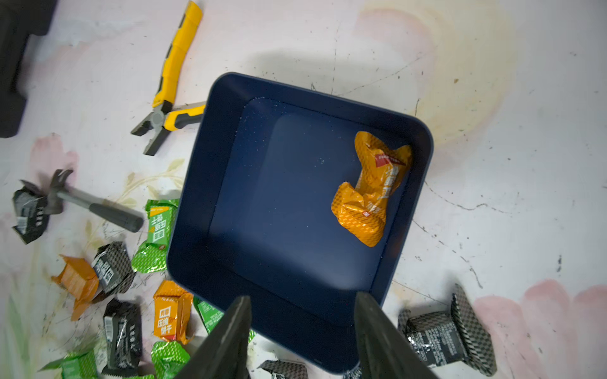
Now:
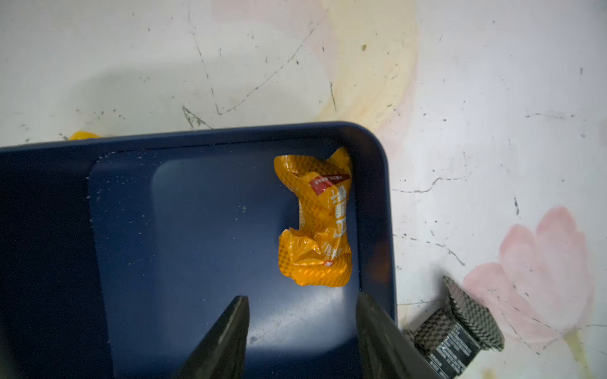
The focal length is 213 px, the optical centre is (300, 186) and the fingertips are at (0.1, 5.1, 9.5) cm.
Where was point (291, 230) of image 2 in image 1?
[349, 184]
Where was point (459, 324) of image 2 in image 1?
[454, 325]
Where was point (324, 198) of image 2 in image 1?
[380, 171]
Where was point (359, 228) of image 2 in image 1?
[398, 210]
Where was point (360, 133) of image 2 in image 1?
[421, 129]
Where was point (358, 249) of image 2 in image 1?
[392, 224]
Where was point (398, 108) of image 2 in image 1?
[467, 135]
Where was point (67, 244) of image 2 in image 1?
[224, 137]
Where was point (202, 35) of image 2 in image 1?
[341, 42]
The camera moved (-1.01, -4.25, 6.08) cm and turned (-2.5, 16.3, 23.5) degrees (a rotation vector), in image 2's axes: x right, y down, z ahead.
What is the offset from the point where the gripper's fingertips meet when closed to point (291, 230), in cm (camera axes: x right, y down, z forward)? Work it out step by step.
In image 1: (349, 184)
Lens distortion: small
With the camera's turn undone = (349, 184) rotated by (2.5, -16.3, -23.5) degrees = (283, 168)
Parallax in y = 168 − 230 = -62 px
Pixels from centre = 168 − 186 = -18 px
Depth = (focal length × move down − pixels from centre × move ahead) ÷ parallax = (213 × (-4.25) − (-18) × 6.08) ÷ (-62) = (-905.25 − (-109.44)) ÷ (-62) = -795.81 ÷ (-62) = 12.8 cm
Right of the camera = (x − centre x) × depth ÷ focal length = (291 − 300) × 12.8 ÷ 213 = -0.5 cm
Down from the camera = (y − centre y) × depth ÷ focal length = (230 − 186) × 12.8 ÷ 213 = 2.6 cm
Offset = (right, down, depth) − fingertips = (-0.5, 2.6, 12.8) − (0.1, 5.1, 9.5) = (-0.6, -2.5, 3.3) cm
Would the fingertips close on that exact spot? no
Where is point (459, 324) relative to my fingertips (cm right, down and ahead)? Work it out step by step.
In image 1: (454, 325)
Lens distortion: small
With the camera's turn undone = (454, 325) rotated by (2.5, -16.3, -23.5) degrees = (406, 243)
Parallax in y = 243 − 324 = -81 px
Pixels from centre = 243 − 186 = 57 px
Depth = (focal length × move down − pixels from centre × move ahead) ÷ parallax = (213 × (-4.25) − 57 × 6.08) ÷ (-81) = (-905.25 − 346.56) ÷ (-81) = -1251.81 ÷ (-81) = 15.5 cm
Right of the camera ≈ 11.7 cm
Down from the camera ≈ 9.5 cm
Offset = (right, down, depth) − fingertips = (11.7, 9.5, 15.5) − (0.1, 5.1, 9.5) = (11.6, 4.4, 6.0) cm
Would the fingertips close on that exact spot? no
